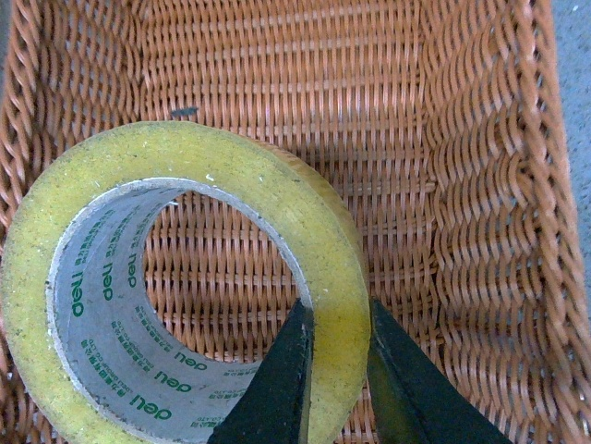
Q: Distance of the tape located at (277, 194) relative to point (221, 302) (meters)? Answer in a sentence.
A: The distance is about 0.125 metres.
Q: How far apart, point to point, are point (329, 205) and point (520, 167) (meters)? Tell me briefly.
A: Estimated: 0.104 metres.
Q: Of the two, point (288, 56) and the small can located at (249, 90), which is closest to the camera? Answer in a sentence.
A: I don't see any small can in this image.
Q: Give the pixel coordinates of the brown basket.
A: (480, 185)
